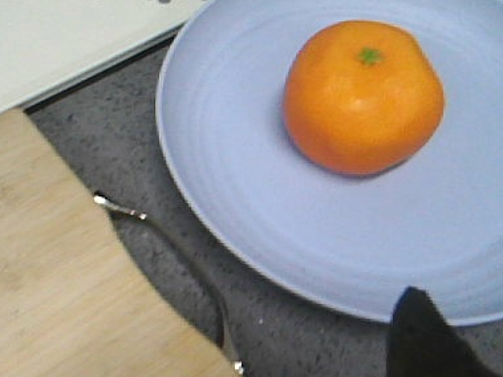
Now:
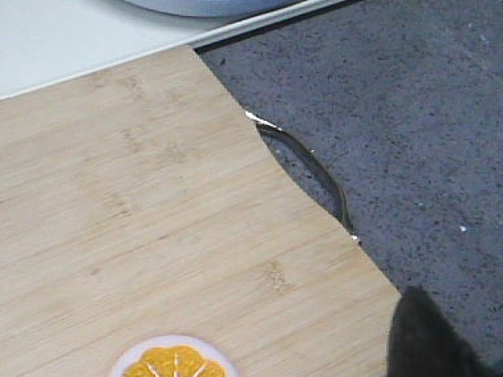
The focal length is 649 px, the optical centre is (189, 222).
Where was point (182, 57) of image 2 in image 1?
[11, 129]
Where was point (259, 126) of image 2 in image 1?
[115, 217]
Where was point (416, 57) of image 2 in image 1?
hidden
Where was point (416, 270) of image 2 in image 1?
out of view
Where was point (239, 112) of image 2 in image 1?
[88, 202]
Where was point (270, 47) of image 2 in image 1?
[126, 89]
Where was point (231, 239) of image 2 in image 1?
out of view
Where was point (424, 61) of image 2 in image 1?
hidden
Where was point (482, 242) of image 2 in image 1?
hidden
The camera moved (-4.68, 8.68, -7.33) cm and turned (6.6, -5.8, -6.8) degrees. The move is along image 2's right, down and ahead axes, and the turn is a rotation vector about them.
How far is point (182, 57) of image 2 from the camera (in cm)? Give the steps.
Same point in image 1: (11, 129)
Lens distortion: small
Without the rotation = (11, 129) rotated by (-6.6, 5.8, 6.8) degrees = (89, 190)
Disparity in y = 190 - 57 = 133 px
Pixels from centre = 190 - 222 = -32 px
Depth = (focal length × move down - pixels from centre × move ahead) / disparity = (649 × 8.68 - (-32) × (-7.33)) / 133 = (5633.32 - 234.56) / 133 = 5398.76 / 133 = 40.6 cm
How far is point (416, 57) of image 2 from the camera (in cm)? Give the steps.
Same point in image 1: hidden, so can't triangulate
Estimated depth ≈ 44.3 cm
